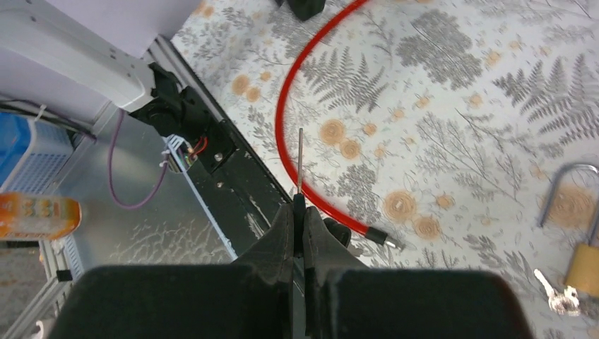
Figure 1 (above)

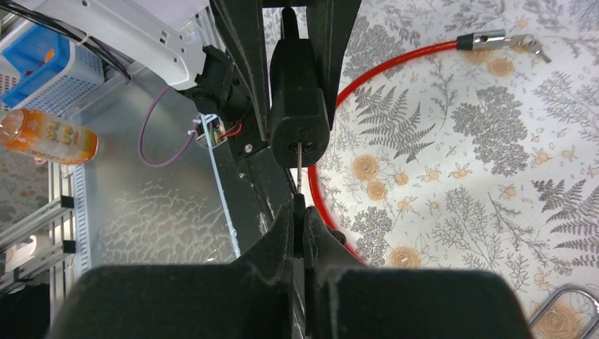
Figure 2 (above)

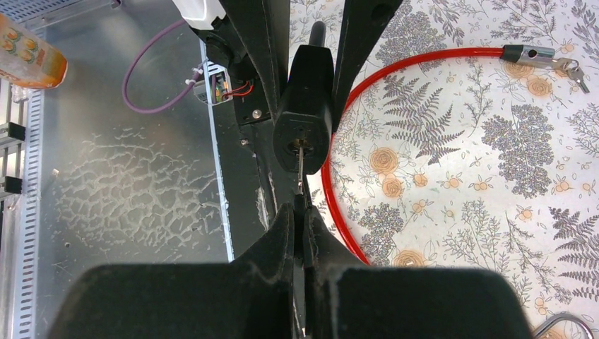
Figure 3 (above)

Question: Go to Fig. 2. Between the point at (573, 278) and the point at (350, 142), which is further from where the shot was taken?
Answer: the point at (350, 142)

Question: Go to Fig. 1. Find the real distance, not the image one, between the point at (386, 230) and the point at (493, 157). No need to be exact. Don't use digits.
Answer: fifteen centimetres

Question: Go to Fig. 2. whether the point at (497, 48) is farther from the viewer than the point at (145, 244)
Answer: no

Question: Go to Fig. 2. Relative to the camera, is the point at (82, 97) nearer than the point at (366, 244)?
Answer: no

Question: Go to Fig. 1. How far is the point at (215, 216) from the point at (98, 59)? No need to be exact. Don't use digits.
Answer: twenty-eight centimetres

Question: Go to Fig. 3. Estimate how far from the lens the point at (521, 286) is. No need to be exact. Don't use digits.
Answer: thirty-seven centimetres

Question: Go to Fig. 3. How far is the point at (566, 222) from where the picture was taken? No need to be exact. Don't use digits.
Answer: thirty-eight centimetres

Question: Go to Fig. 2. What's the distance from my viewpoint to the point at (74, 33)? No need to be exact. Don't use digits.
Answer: sixty-three centimetres

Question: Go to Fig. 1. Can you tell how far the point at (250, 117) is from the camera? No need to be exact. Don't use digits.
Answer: fifty-three centimetres

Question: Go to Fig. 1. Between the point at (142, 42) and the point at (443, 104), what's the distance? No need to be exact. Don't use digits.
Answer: sixty-seven centimetres

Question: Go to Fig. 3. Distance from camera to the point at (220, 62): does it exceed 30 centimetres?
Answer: yes

